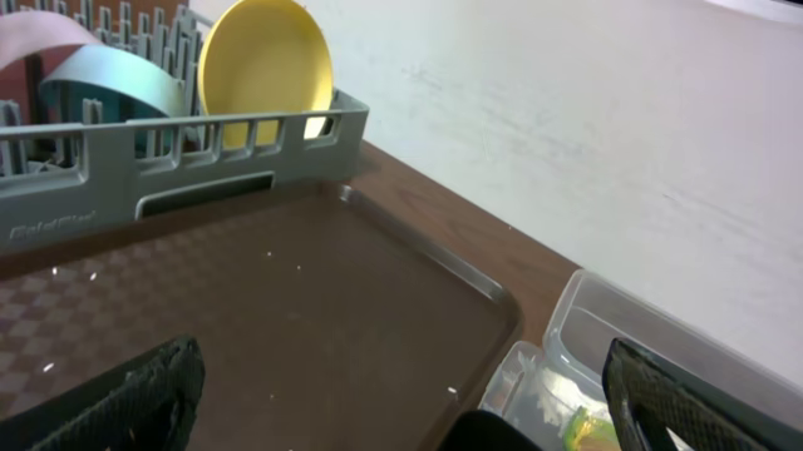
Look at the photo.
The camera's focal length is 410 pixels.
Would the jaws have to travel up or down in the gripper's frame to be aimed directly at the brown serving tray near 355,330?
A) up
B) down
B

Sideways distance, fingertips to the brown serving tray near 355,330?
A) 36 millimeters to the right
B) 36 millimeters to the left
B

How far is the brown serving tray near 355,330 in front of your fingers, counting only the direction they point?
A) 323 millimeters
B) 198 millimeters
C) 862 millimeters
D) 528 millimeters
B

